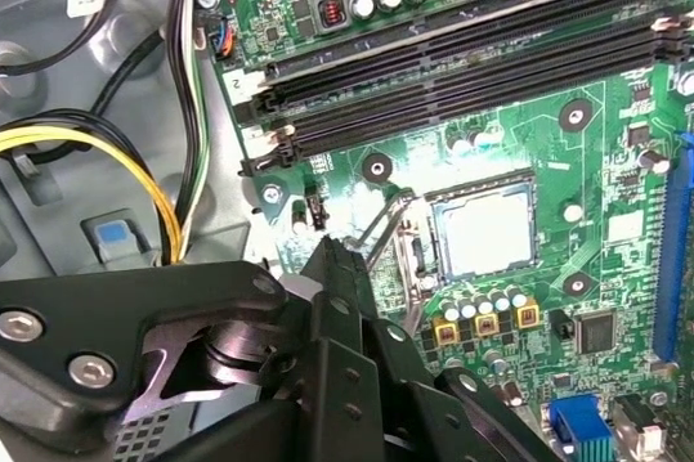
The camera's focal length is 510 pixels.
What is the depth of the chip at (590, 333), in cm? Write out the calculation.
True span ≈ 1.7 cm
Edge pixels: (576, 335), (614, 330)
Apparent span = √((614 - 576)² + (335 - 330)²) = 38 px
Depth = focal length × true span / apparent span = 510 × 1.7 / 38 = 22.8 cm
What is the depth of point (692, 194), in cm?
19.2
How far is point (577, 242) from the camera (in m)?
0.22
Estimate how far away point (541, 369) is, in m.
0.25
